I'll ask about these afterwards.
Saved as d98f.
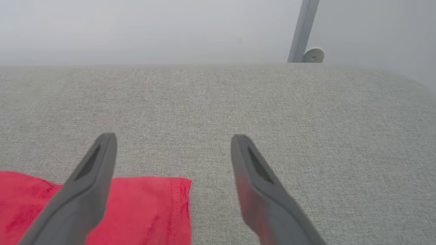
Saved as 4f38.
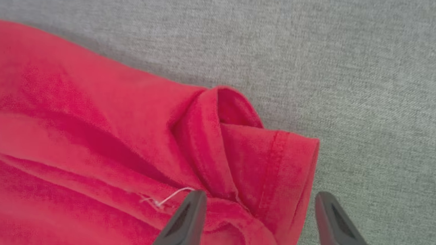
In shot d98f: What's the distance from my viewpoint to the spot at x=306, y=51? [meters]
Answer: Depth: 0.657 meters.
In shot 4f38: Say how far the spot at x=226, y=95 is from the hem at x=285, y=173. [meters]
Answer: About 0.043 meters.
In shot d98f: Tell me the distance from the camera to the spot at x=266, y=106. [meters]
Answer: Somewhere near 0.350 meters.
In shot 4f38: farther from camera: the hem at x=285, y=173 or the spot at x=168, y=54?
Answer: The spot at x=168, y=54.
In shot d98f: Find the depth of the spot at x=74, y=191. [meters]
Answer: Roughly 0.075 meters.
